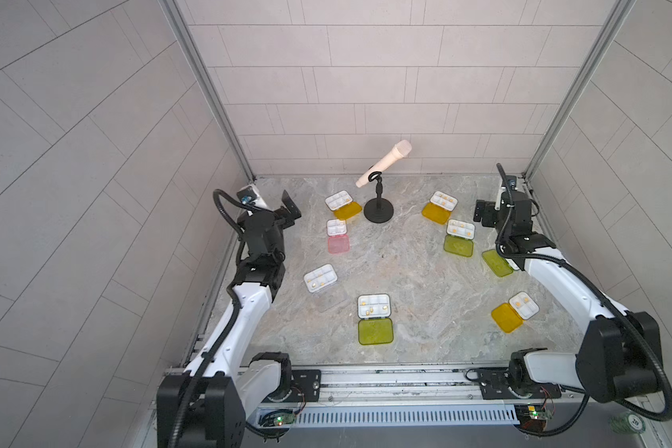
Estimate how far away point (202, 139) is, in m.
0.914
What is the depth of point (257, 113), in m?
1.035
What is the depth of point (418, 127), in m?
1.093
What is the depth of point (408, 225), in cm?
106.9
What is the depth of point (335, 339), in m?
0.817
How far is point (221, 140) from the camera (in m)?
1.073
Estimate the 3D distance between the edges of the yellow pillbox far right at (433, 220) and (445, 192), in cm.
13.0
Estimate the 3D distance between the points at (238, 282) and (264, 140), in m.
0.716
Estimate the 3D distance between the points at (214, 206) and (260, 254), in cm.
13.1
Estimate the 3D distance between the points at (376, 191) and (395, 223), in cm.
14.6
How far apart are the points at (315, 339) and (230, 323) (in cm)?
40.1
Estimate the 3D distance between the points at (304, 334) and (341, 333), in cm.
10.4
